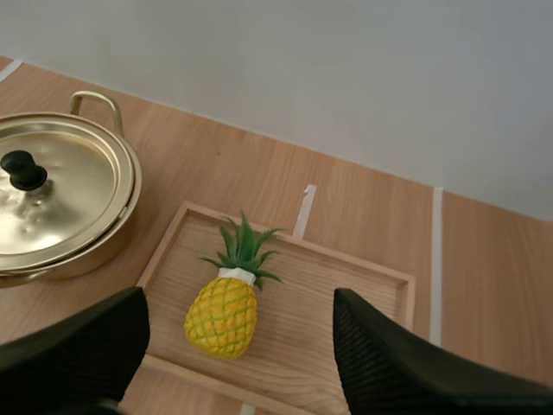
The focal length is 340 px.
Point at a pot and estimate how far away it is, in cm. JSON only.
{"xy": [72, 175], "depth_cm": 30.6}
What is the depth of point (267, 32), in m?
0.33
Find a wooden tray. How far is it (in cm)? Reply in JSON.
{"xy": [287, 373], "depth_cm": 29.9}
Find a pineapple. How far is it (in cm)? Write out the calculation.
Pixel: (221, 317)
Edge pixels: (201, 348), (257, 238)
Size in the image = sqrt((257 - 201)^2 + (348 - 238)^2) = 123 px
Real size ≈ 10.4 cm
Distance from the camera = focal length * real size / size in the image = 340 * 10.4 / 123 = 28.7 cm
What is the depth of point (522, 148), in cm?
36.1
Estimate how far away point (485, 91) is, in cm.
32.1
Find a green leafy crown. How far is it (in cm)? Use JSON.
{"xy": [243, 245], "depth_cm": 30.5}
